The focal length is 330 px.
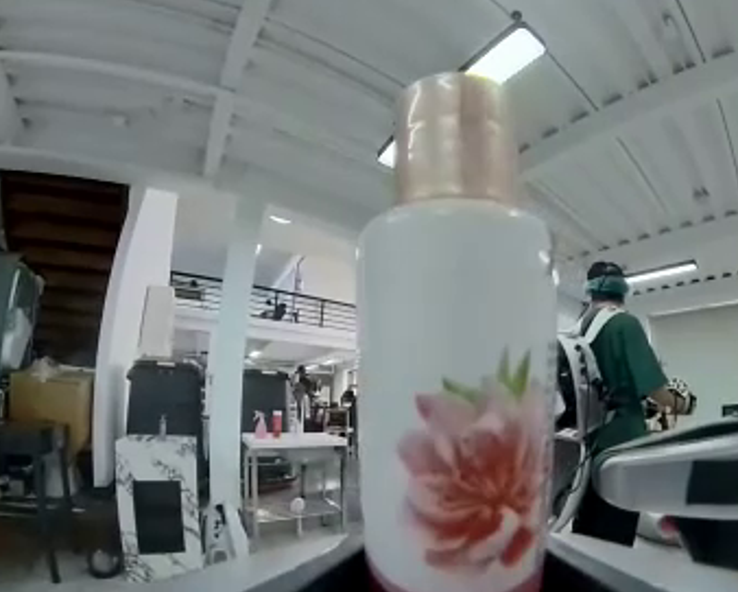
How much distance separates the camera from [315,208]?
3151 mm

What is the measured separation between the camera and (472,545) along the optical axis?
0.049 meters

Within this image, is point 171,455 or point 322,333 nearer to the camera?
point 171,455

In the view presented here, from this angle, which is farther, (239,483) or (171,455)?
(239,483)

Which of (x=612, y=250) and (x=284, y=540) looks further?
(x=612, y=250)

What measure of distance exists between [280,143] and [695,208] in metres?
3.725

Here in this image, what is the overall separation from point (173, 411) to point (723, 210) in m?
5.228

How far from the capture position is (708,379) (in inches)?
119.28

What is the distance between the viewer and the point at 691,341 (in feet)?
11.084

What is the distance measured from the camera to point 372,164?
110.35 inches

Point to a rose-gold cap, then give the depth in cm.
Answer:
(457,140), 6.7 cm

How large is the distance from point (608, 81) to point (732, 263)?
3.577 m

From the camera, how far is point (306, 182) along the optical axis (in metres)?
3.108

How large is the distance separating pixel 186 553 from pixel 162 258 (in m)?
3.760

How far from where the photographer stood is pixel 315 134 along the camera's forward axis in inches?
99.46

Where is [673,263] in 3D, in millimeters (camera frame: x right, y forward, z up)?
(3549, 2983, 604)

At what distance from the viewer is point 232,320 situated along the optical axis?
2.554m

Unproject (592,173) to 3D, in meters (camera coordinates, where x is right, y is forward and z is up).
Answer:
(1.744, 2.324, 1.099)
